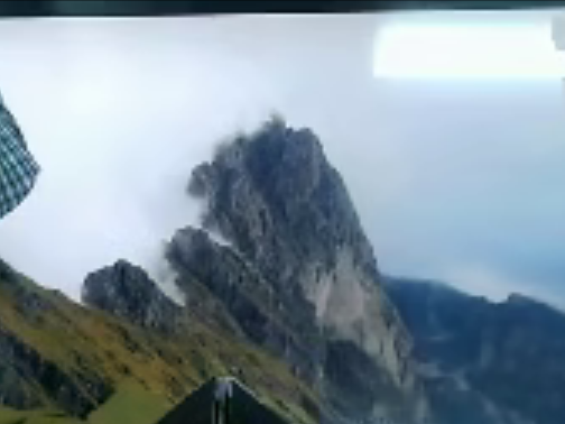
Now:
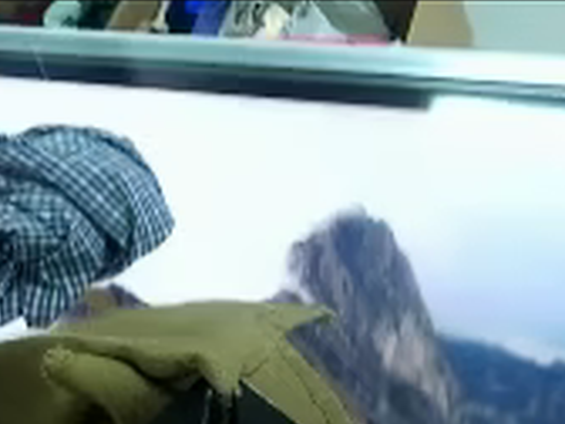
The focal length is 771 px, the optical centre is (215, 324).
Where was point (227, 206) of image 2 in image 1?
[100, 147]
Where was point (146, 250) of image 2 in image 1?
[4, 208]
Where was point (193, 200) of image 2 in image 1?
[61, 143]
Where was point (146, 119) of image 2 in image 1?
[5, 55]
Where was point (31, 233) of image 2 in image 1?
out of view
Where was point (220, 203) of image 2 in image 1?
[92, 144]
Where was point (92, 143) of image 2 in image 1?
out of view
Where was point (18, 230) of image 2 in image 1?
out of view
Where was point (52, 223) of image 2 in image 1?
out of view
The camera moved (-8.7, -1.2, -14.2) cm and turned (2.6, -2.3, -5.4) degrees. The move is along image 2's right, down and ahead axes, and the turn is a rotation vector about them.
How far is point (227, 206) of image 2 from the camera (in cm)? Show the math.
Match in image 1: (100, 147)
Lens distortion: small
Corrected for the turn = (100, 147) rotated by (-2.6, 2.3, 5.4) degrees = (148, 176)
Shift in x = 148 - 227 = -79 px
Pixels from centre = 148 - 215 = -67 px
Depth = (focal length × move right - pixels from centre × move ahead) / shift = (771 × (-8.7) - (-67) × (-14.2)) / (-79) = (-6707.7 - 951.4) / (-79) = -7659.1 / (-79) = 97.0 cm
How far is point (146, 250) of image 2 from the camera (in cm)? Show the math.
Match in image 1: (4, 208)
Lens distortion: small
Corrected for the turn = (4, 208) rotated by (-2.6, 2.3, 5.4) degrees = (48, 227)
Shift in x = 48 - 146 = -98 px
Pixels from centre = 48 - 215 = -167 px
Depth = (focal length × move right - pixels from centre × move ahead) / shift = (771 × (-8.7) - (-167) × (-14.2)) / (-98) = (-6707.7 - 2371.4) / (-98) = -9079.1 / (-98) = 92.6 cm
